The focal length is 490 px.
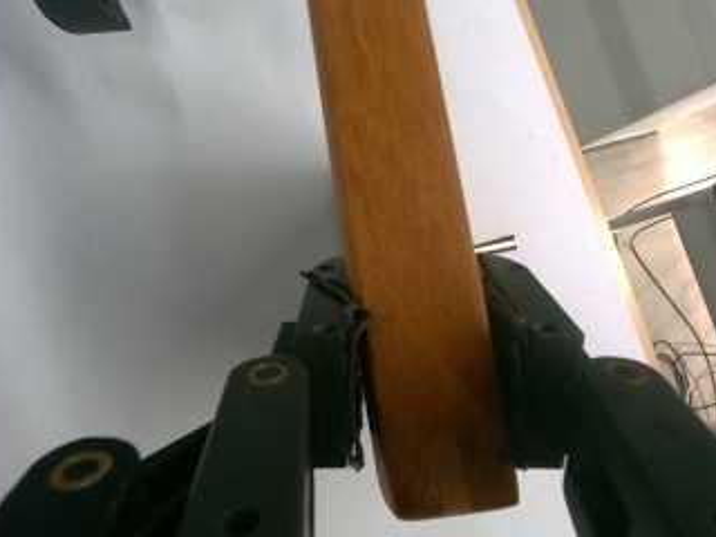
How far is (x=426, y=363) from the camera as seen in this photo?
8.5cm

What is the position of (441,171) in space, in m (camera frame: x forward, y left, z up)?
(0.093, -0.016, 0.019)

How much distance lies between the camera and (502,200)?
0.322 m

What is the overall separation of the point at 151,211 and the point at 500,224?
0.212 meters

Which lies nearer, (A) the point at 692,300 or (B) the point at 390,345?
(B) the point at 390,345

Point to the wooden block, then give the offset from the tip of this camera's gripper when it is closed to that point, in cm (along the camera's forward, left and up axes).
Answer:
(406, 222), offset (-2.2, 0.4, 1.7)

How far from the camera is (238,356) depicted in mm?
194

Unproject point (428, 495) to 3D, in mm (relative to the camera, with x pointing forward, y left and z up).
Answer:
(82, -12, -39)

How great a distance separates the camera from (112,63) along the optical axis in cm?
19.3

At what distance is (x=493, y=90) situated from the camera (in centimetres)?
34.9

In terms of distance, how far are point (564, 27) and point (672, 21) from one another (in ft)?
1.064

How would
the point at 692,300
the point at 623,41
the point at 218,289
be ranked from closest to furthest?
the point at 218,289, the point at 623,41, the point at 692,300

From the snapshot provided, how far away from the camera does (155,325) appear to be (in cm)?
17.9

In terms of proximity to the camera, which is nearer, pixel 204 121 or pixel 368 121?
pixel 368 121

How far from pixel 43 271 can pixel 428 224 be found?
5.46 inches

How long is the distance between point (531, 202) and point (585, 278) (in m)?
0.075

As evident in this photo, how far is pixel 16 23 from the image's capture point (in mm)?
177

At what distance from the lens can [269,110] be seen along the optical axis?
231 mm
